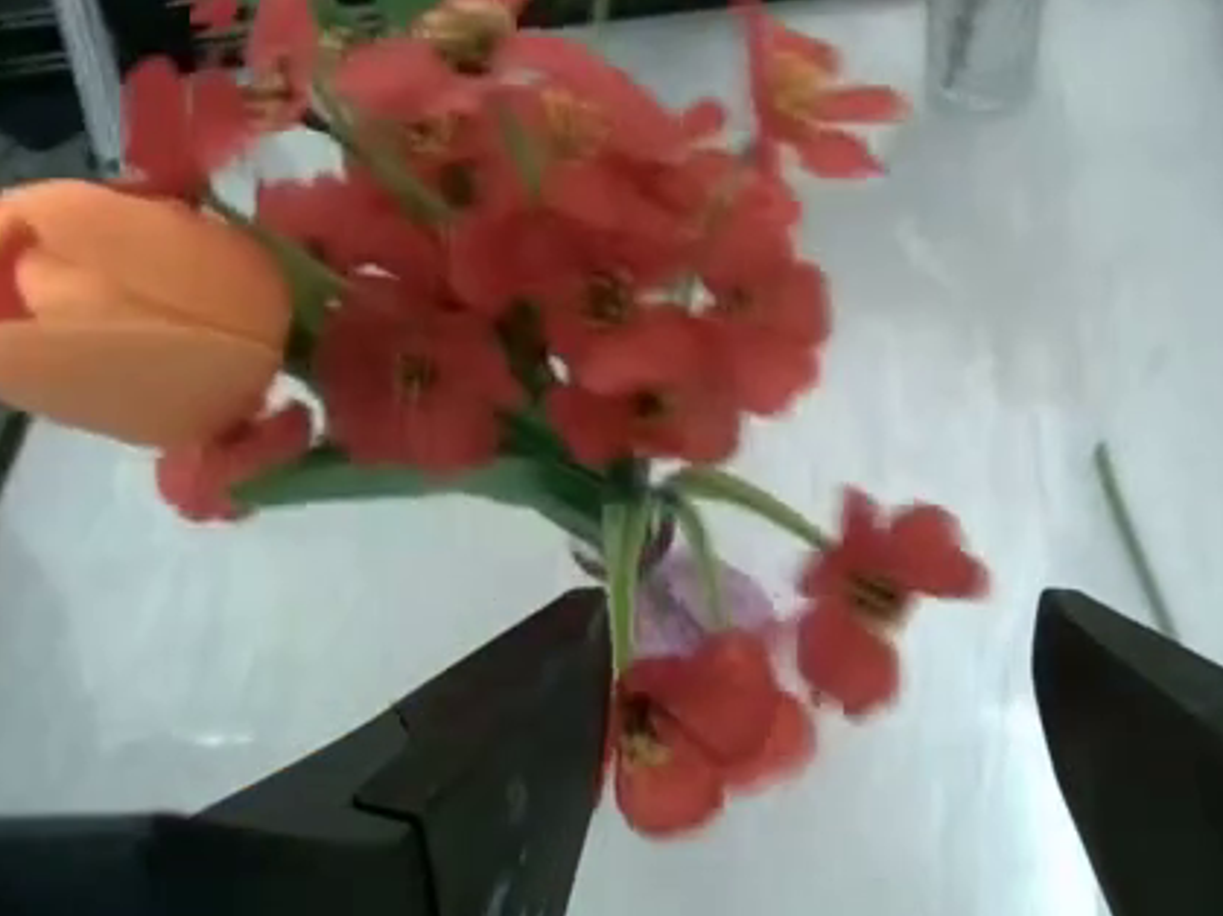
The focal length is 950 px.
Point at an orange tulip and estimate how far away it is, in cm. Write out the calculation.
Position in the image: (106, 299)
Edge pixels: (76, 424), (127, 193)
Size in the image = sqrt((127 - 76)^2 + (424 - 193)^2) = 237 px
True size: about 3.2 cm
Distance from the camera = focal length * true size / size in the image = 950 * 3.2 / 237 = 12.8 cm
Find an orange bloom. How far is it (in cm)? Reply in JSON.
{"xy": [191, 479], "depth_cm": 17.0}
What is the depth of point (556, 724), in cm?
8.2
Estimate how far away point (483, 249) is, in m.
0.144
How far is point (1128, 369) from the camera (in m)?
0.456
